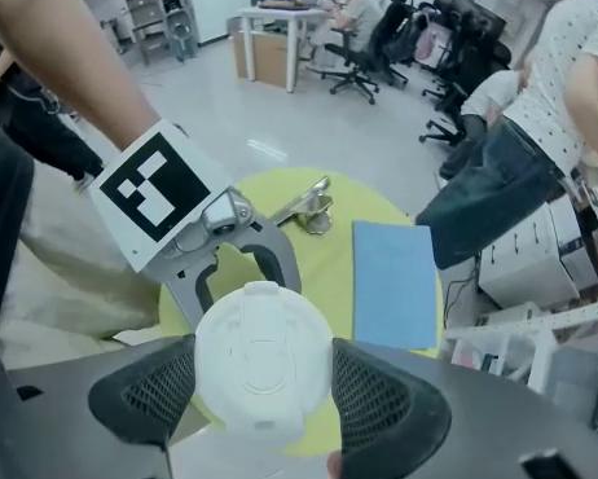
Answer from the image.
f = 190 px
<question>Which is the closer of the two, the spot at x=422, y=233 or the spot at x=171, y=187?</question>
<answer>the spot at x=171, y=187</answer>
<question>How far from the camera would you say the spot at x=337, y=364 is? No need to be exact.</question>
<answer>87mm</answer>
<question>How much distance separates the camera from the spot at x=344, y=408? No need to be exact.</question>
<answer>74mm</answer>
<question>Which object lies further away from the lens, the spot at x=190, y=93 or the spot at x=383, y=92?</question>
<answer>the spot at x=383, y=92</answer>
<question>If I drew a straight line from the spot at x=344, y=408 to the spot at x=171, y=187, how long would it be? No need to be exact.</question>
<answer>154mm</answer>
